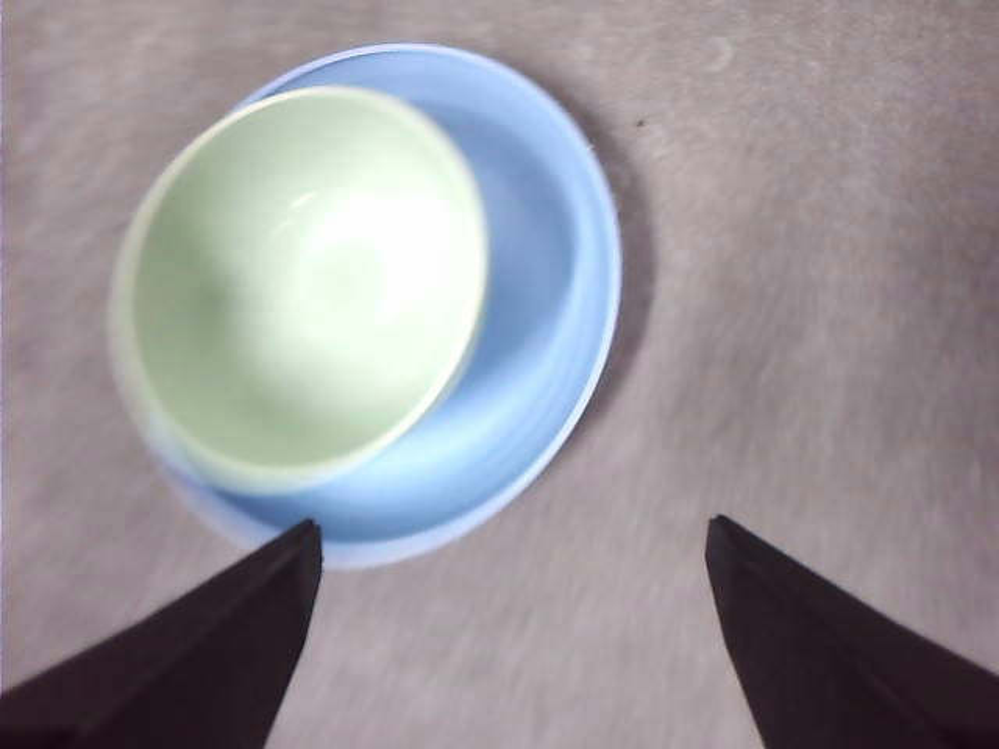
Please report the left/right offset of the green bowl at column 300, row 289 from the gripper. [mm] Answer in JSON. Positive means right.
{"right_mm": -92}

Range to the green bowl at column 300, row 289? [mm] Answer in JSON.
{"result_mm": 304}

How far are the tips of the gripper jaws from the blue plate at column 515, row 406? [mm] Answer in JSON.
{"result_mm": 148}

